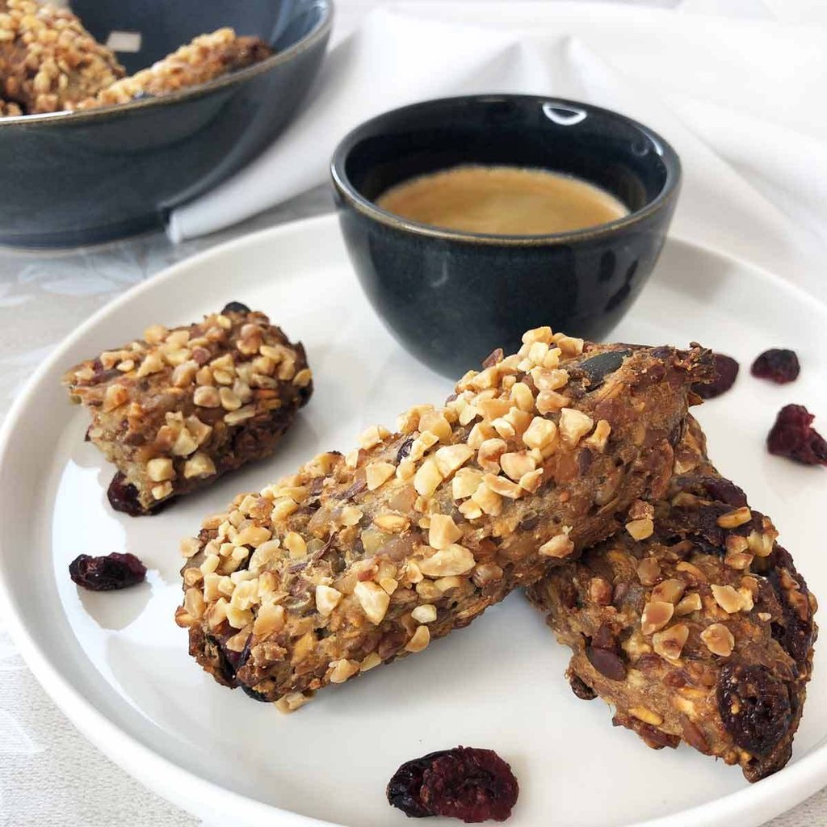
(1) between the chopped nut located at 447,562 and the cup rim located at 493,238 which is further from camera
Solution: the cup rim
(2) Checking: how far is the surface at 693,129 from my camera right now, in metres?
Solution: 0.396 metres
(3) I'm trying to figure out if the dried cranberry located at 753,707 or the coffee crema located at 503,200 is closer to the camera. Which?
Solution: the dried cranberry
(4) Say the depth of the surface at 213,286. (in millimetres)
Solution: 355 millimetres
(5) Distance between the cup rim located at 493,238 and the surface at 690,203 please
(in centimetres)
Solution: 12.2 centimetres
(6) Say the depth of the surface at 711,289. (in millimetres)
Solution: 353 millimetres
